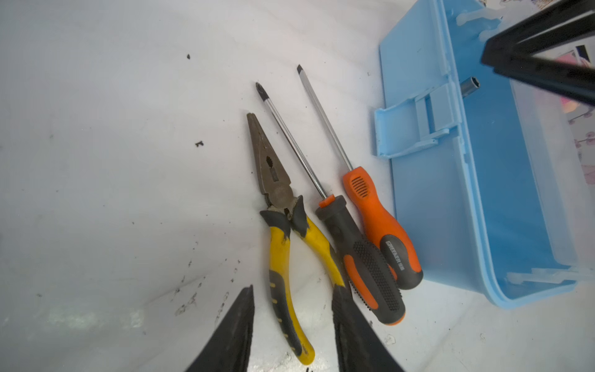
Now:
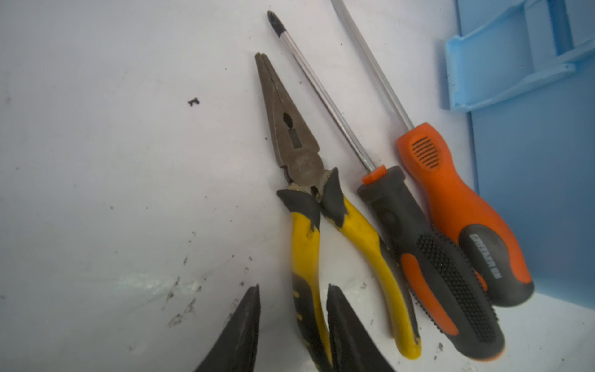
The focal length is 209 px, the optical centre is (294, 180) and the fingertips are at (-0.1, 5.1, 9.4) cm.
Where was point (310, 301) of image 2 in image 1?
[283, 289]
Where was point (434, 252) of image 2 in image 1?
[363, 253]
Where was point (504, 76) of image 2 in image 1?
[406, 139]
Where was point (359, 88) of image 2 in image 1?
[317, 139]
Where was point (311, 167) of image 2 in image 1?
[285, 195]
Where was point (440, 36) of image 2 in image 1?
[372, 105]
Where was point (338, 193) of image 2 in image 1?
[303, 213]
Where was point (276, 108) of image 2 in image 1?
[262, 153]
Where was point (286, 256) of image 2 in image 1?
[265, 258]
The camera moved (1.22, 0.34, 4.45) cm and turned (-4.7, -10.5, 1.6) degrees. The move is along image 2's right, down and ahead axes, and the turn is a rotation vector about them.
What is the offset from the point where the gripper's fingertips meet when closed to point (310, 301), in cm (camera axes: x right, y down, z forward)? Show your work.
In image 1: (283, 289)
Lens distortion: small
With the camera's turn undone = (283, 289) rotated by (4.7, 10.5, -1.6) degrees = (324, 269)
Disparity in y = 269 - 301 = -32 px
Pixels from centre = 269 - 180 = 89 px
Depth = (focal length * move down - pixels from centre * move ahead) / disparity = (209 * 0.34 - 89 * 4.45) / (-32) = (71.06 - 396.05) / (-32) = -324.99 / (-32) = 10.2 cm
Right of the camera ~ 0.8 cm
Down from the camera ~ 5.5 cm
From the fingertips = (right, down, depth) - fingertips = (0.8, 5.5, 10.2) - (-0.1, 5.1, 9.4) = (0.9, 0.4, 0.8) cm
Between the fingers? maybe
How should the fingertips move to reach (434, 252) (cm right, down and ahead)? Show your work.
In image 1: (363, 253)
Lens distortion: small
With the camera's turn undone = (363, 253) rotated by (4.7, 10.5, -1.6) degrees = (408, 237)
Disparity in x = 408 - 434 = -26 px
Pixels from centre = 408 - 294 = 114 px
Depth = (focal length * move right - pixels from centre * move ahead) / disparity = (209 * 1.22 - 114 * 4.45) / (-26) = (254.98 - 507.3) / (-26) = -252.32 / (-26) = 9.7 cm
Right of the camera ~ 6.5 cm
Down from the camera ~ 3.1 cm
From the fingertips = (right, down, depth) - fingertips = (6.5, 3.1, 9.7) - (-0.1, 5.1, 9.4) = (6.6, -2.0, 0.3) cm
Between the fingers? no
